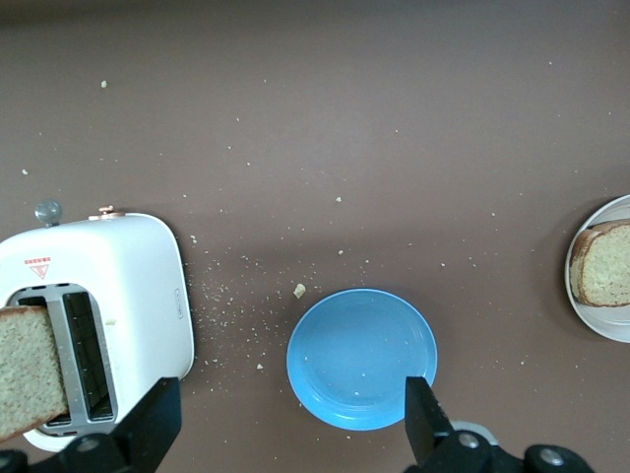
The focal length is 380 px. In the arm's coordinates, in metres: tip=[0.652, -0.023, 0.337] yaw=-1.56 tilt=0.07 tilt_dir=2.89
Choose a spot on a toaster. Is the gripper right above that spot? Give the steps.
Toaster: pixel (105, 273)
Going straight down, the gripper lands at: (315, 246)
Offset right in the picture: about -0.189 m
Offset up in the picture: about 0.006 m (as if seen from straight overhead; perspective puts the point's pixel below the landing spot)
Picture right, in the arm's axes = (cos(yaw), sin(yaw)) = (cos(-1.56), sin(-1.56)) = (0.011, -1.000)
Picture up, in the arm's axes = (-sin(yaw), cos(yaw)) = (1.000, 0.011)
Move = offset right * picture right + offset up * picture up = -0.189 * (0.011, -1.000) + 0.006 * (1.000, 0.011) = (0.004, 0.189) m
New position = tip + move = (0.652, -0.023) + (0.004, 0.189) = (0.656, 0.166) m
Length of the move = sqrt(0.004^2 + 0.189^2) = 0.189 m
Lined up (within 0.02 m)? 0.189 >= 0.02, so no
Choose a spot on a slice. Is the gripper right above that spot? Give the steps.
Slice: pixel (31, 384)
Going straight down, the gripper lands at: (315, 246)
Offset right in the picture: about -0.251 m
Offset up in the picture: about -0.089 m
Picture right, in the arm's axes = (cos(yaw), sin(yaw)) = (cos(-1.56), sin(-1.56)) = (0.011, -1.000)
Picture up, in the arm's axes = (-sin(yaw), cos(yaw)) = (1.000, 0.011)
Move = offset right * picture right + offset up * picture up = -0.251 * (0.011, -1.000) + (-0.089) * (1.000, 0.011) = (-0.092, 0.250) m
New position = tip + move = (0.652, -0.023) + (-0.092, 0.250) = (0.560, 0.227) m
Length of the move = sqrt((-0.092)^2 + 0.250^2) = 0.266 m
Lined up (within 0.02 m)? 0.266 >= 0.02, so no
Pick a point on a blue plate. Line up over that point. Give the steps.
Blue plate: pixel (359, 340)
Going straight down, the gripper lands at: (315, 246)
Offset right in the picture: about 0.058 m
Offset up in the picture: about -0.129 m
Picture right, in the arm's axes = (cos(yaw), sin(yaw)) = (cos(-1.56), sin(-1.56)) = (0.011, -1.000)
Picture up, in the arm's axes = (-sin(yaw), cos(yaw)) = (1.000, 0.011)
Move = offset right * picture right + offset up * picture up = 0.058 * (0.011, -1.000) + (-0.129) * (1.000, 0.011) = (-0.128, -0.059) m
New position = tip + move = (0.652, -0.023) + (-0.128, -0.059) = (0.524, -0.082) m
Length of the move = sqrt((-0.128)^2 + (-0.059)^2) = 0.141 m
Lined up already (within 0.02 m)? 0.141 >= 0.02, so no
